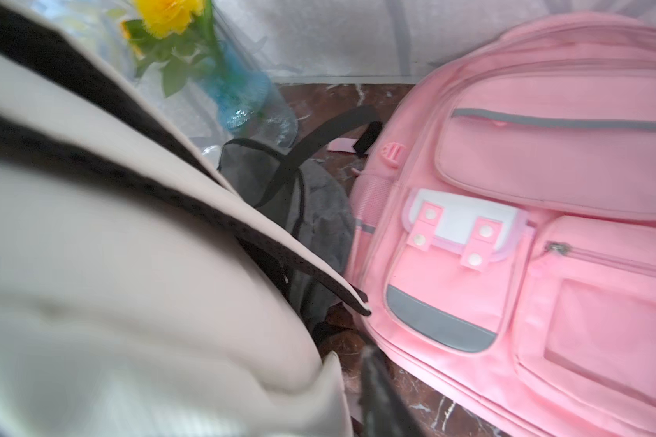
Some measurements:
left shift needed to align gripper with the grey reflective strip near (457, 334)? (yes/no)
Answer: No
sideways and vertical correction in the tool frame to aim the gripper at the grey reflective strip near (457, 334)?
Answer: 6.0 inches to the right, then 5.1 inches down
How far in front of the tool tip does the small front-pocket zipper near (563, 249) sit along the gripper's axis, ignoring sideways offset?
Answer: About 5.9 inches
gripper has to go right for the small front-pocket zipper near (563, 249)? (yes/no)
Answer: Yes
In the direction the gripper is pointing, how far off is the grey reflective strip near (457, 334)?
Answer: About 5.0 inches
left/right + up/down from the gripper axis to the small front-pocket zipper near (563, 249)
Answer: 9.7 inches to the right, then 1.9 inches down
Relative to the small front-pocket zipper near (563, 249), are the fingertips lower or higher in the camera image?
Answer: Lower
